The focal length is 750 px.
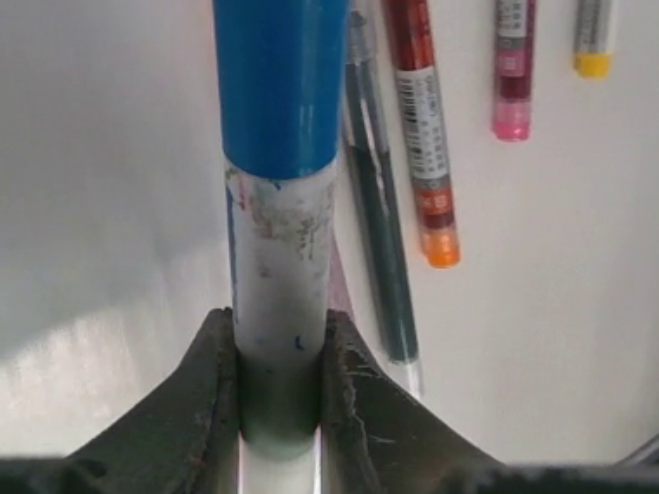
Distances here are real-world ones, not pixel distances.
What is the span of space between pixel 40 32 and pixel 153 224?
0.146 feet

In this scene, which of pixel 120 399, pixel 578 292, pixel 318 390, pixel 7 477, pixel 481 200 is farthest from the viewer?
pixel 578 292

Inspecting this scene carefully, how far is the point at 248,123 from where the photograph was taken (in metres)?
0.086

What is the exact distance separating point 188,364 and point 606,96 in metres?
0.189

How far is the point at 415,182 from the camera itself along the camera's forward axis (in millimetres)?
199

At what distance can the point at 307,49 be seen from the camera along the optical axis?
0.262 feet

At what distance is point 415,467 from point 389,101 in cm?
12.7

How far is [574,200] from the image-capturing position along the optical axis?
0.834 feet

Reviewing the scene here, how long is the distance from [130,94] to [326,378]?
0.071m

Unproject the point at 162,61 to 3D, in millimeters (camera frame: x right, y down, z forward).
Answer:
(-33, -37, 146)

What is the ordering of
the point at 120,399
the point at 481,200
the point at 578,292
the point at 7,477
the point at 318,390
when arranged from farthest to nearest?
1. the point at 578,292
2. the point at 481,200
3. the point at 120,399
4. the point at 318,390
5. the point at 7,477

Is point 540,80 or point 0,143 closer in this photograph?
point 0,143

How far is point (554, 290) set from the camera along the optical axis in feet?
0.861

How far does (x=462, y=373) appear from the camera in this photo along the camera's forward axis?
0.243 meters

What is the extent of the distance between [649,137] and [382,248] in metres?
0.135

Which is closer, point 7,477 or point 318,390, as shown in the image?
point 7,477

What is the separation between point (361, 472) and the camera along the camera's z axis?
7.2cm

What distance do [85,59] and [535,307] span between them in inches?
6.97

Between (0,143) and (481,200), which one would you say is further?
(481,200)

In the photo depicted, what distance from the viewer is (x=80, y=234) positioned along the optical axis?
0.146 meters

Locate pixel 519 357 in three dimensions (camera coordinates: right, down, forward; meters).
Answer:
(0.065, 0.038, 0.262)

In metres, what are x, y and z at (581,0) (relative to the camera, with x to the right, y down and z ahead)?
(0.075, -0.074, 0.225)

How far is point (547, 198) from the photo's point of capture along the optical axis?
9.62 inches
